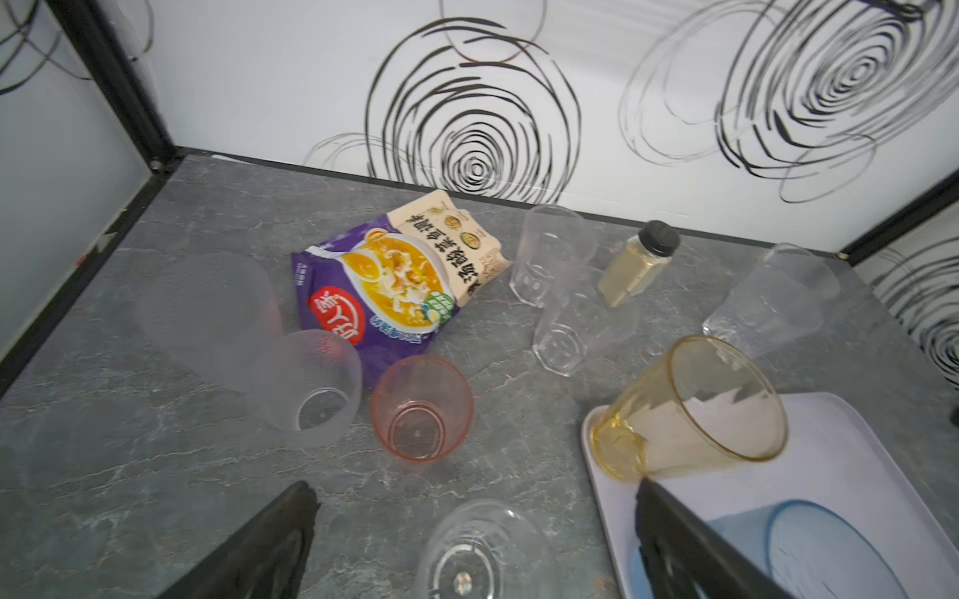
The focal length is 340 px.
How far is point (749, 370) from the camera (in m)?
0.24
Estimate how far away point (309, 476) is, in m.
0.27
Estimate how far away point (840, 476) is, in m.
0.37
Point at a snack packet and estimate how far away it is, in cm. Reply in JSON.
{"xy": [384, 281], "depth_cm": 36.8}
